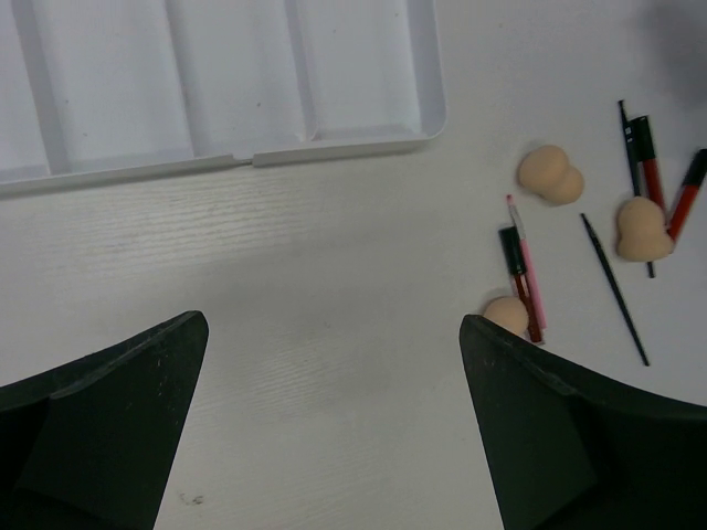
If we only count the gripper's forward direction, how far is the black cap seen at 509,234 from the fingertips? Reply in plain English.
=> Looks like 16.3cm.
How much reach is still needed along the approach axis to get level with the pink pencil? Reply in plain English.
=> Roughly 19.0cm ahead of the tips.
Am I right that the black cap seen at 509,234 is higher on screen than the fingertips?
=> Yes.
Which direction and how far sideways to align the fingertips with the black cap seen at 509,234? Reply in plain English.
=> 13.4cm to the right or so.
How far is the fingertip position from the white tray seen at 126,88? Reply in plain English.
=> The fingertips are 23.1cm from the white tray.
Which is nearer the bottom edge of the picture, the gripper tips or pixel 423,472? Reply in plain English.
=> Pixel 423,472 is closer to the bottom edge than the gripper tips.
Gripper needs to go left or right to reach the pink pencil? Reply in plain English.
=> right
